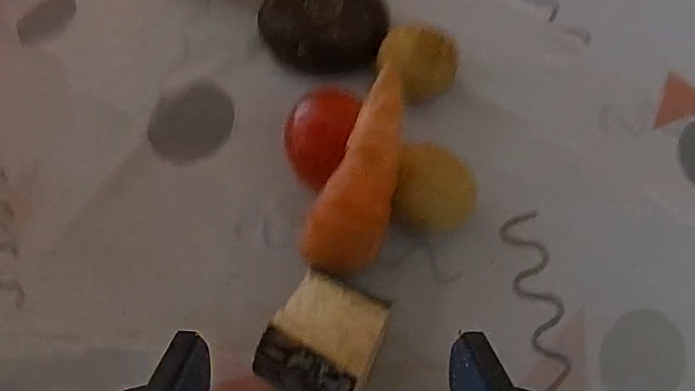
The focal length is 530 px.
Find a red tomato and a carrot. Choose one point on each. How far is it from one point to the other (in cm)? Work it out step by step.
Red tomato: pixel (318, 134), depth ≈ 14.8 cm
Carrot: pixel (361, 177), depth ≈ 13.1 cm
Gap across the image ≈ 1.7 cm
Depth gap = 14.8 - 13.1 = 1.7 cm
Distance = sqrt(gap across the image^2 + depth gap^2) = sqrt(1.7^2 + 1.7^2) = 2.4 cm
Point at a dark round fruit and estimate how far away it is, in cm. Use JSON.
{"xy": [322, 16], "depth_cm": 16.4}
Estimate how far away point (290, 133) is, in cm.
15.4
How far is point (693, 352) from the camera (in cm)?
13.0
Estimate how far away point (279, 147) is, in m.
0.169
